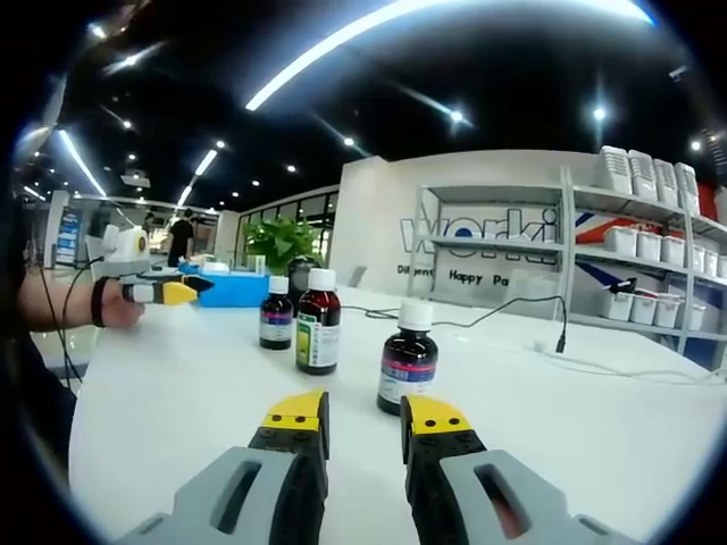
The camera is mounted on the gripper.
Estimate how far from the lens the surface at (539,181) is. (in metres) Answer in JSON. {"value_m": 2.01}
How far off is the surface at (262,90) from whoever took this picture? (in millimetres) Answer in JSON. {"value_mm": 1663}
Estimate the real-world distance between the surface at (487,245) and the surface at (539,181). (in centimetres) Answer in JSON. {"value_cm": 100}
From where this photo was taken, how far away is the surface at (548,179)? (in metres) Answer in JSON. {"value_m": 1.94}
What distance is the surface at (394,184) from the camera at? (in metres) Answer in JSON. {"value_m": 3.19}
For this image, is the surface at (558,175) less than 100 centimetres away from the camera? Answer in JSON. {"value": false}
